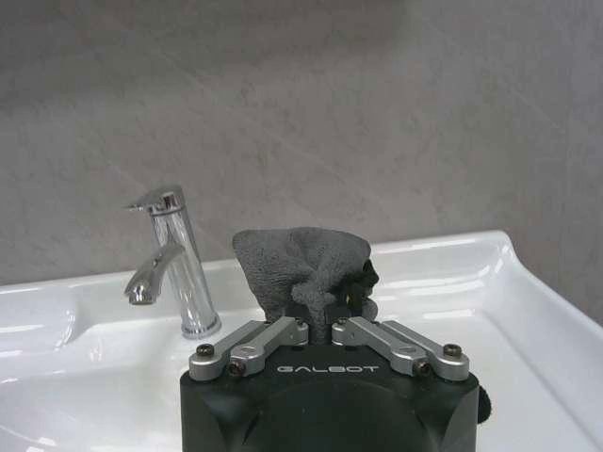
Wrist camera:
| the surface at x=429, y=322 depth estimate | 16.6 in. |
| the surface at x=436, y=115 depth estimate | 17.3 in. |
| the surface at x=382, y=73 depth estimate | 16.9 in. |
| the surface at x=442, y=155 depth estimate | 17.8 in. |
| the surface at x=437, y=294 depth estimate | 17.5 in. |
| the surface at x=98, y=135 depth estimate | 18.6 in. |
